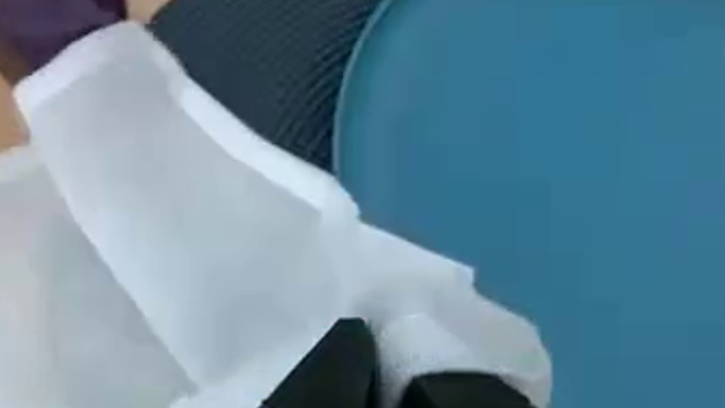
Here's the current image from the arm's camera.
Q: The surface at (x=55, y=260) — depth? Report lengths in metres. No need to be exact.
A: Approx. 0.26 m.
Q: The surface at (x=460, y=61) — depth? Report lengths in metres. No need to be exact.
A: Approx. 0.32 m.
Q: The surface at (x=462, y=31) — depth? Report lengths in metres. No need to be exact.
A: Approx. 0.32 m.
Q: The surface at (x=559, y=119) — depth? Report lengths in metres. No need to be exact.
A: Approx. 0.32 m.
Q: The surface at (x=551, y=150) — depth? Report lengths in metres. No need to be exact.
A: Approx. 0.31 m.
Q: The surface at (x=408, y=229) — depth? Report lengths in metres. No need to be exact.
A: Approx. 0.28 m.
